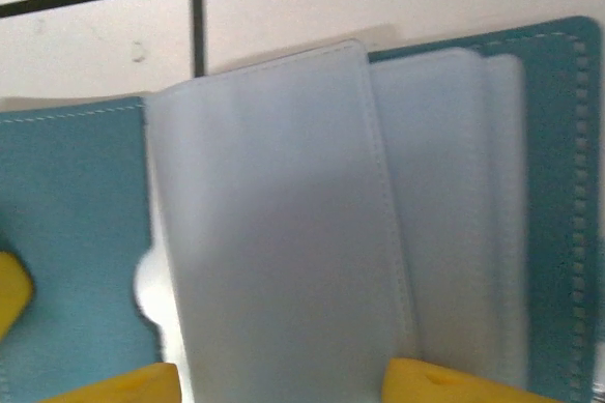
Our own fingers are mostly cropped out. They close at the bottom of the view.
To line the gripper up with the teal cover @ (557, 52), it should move 5.5 cm right and 6.9 cm up.
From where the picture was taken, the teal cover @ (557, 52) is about 8.1 cm away.
